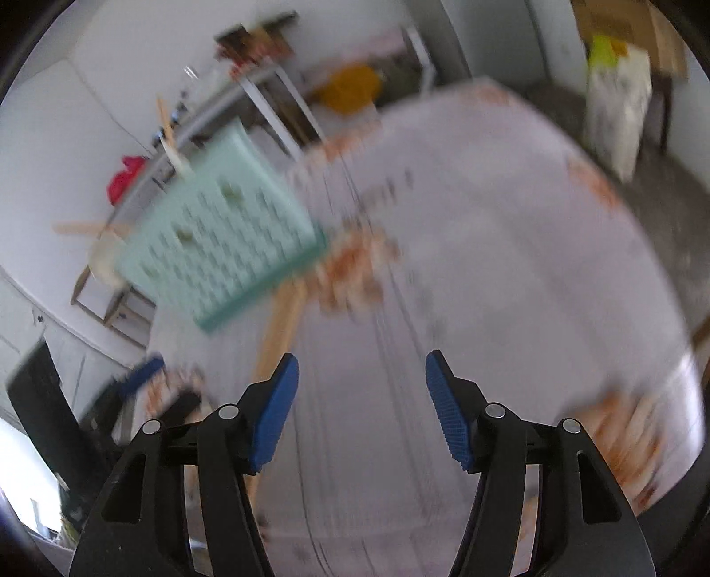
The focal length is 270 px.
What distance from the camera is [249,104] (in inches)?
60.40

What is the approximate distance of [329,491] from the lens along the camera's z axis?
0.453ft

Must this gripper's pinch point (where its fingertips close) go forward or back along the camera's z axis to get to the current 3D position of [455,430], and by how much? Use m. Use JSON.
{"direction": "back", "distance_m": 0.053}

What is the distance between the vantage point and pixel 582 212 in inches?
6.20

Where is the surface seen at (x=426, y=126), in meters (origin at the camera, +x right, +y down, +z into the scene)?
(0.091, -0.237, 0.331)

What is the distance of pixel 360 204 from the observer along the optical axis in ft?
0.941

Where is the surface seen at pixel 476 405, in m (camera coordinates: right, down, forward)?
(0.038, 0.038, 0.079)

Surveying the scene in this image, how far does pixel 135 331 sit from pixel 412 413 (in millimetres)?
2031

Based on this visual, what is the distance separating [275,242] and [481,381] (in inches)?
8.15

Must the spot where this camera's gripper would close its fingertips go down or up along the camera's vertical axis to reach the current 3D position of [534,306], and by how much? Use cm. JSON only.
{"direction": "up", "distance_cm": 2.7}

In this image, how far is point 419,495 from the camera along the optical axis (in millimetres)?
117

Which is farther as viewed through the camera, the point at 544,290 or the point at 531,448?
the point at 544,290

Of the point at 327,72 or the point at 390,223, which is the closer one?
the point at 390,223

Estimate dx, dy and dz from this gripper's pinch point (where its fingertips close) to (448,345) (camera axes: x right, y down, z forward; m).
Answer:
(0.052, -0.003, 0.033)

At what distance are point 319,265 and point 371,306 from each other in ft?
0.267

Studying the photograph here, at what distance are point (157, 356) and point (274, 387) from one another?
203mm

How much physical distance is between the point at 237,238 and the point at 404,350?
17.5cm

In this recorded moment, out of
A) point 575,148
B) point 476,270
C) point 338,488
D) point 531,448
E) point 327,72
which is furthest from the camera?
point 327,72

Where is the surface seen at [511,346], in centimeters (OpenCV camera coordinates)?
(8.8, 3.2, 14.2)

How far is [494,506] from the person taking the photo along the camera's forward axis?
4.1 cm

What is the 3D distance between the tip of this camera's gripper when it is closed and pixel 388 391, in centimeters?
4.5

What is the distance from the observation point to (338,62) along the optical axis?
51.21 inches

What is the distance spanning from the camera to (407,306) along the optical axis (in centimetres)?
19.2

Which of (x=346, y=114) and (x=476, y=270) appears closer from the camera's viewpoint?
(x=476, y=270)

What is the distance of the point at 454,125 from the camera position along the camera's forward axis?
0.302 m

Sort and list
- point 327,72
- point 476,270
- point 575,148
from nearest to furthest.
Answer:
point 476,270
point 575,148
point 327,72

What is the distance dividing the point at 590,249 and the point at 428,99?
1.343 feet
